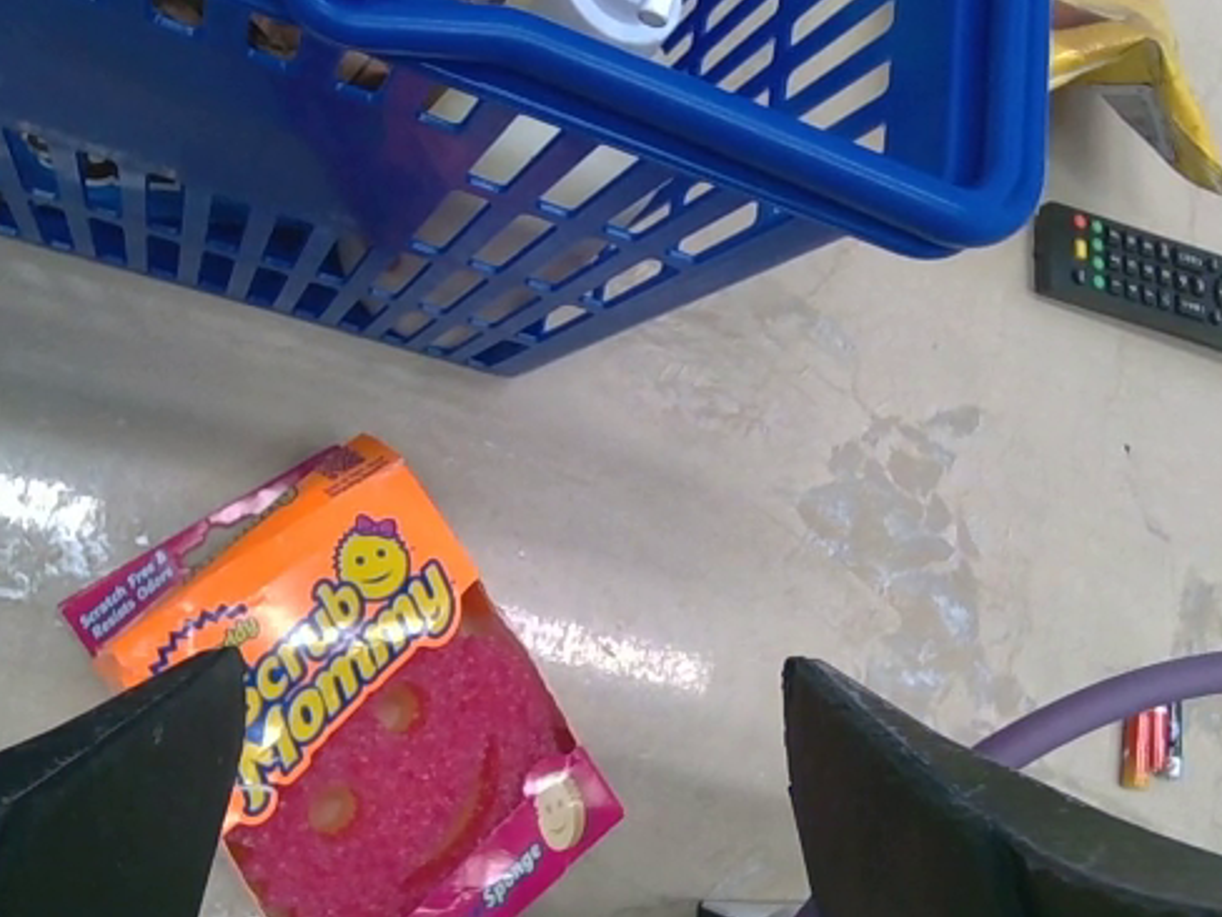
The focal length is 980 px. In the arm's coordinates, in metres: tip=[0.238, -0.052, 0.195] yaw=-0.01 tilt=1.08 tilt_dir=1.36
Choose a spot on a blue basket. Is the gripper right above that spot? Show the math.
Blue basket: pixel (101, 81)
Where the gripper would land: (347, 694)
Error right in the picture ≈ -0.071 m
Error up in the picture ≈ 0.118 m
Picture right, in the arm's axes = (cos(yaw), sin(yaw)) = (cos(-0.01), sin(-0.01)) = (1.000, -0.010)
Picture up, in the arm's axes = (-sin(yaw), cos(yaw)) = (0.010, 1.000)
Move = error right · picture right + error up · picture up = -0.071 · (1.000, -0.010) + 0.118 · (0.010, 1.000) = (-0.070, 0.119) m
Target = tip + move = (0.238, -0.052) + (-0.070, 0.119) = (0.168, 0.067) m
Length of the move = √((-0.070)² + 0.119²) = 0.138 m
Lined up (within 0.02 m)? 0.138 ≥ 0.02, so no
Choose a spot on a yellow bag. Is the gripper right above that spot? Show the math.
Yellow bag: pixel (1113, 43)
Where the gripper would land: (347, 694)
Error right in the picture ≈ 0.289 m
Error up in the picture ≈ 0.265 m
Picture right, in the arm's axes = (cos(yaw), sin(yaw)) = (cos(-0.01), sin(-0.01)) = (1.000, -0.010)
Picture up, in the arm's axes = (-sin(yaw), cos(yaw)) = (0.010, 1.000)
Move = error right · picture right + error up · picture up = 0.289 · (1.000, -0.010) + 0.265 · (0.010, 1.000) = (0.292, 0.262) m
Target = tip + move = (0.238, -0.052) + (0.292, 0.262) = (0.530, 0.210) m
Length of the move = √(0.292² + 0.262²) = 0.392 m
Lined up (within 0.02 m)? 0.392 ≥ 0.02, so no
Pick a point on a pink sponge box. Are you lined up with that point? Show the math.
Pink sponge box: pixel (416, 792)
Where the gripper would land: (347, 694)
Error right in the picture ≈ 0.022 m
Error up in the picture ≈ -0.028 m
Picture right, in the arm's axes = (cos(yaw), sin(yaw)) = (cos(-0.01), sin(-0.01)) = (1.000, -0.010)
Picture up, in the arm's axes = (-sin(yaw), cos(yaw)) = (0.010, 1.000)
Move = error right · picture right + error up · picture up = 0.022 · (1.000, -0.010) + (-0.028) · (0.010, 1.000) = (0.022, -0.028) m
Target = tip + move = (0.238, -0.052) + (0.022, -0.028) = (0.260, -0.080) m
Length of the move = √(0.022² + (-0.028)²) = 0.036 m
Lined up (within 0.02 m)? 0.036 ≥ 0.02, so no
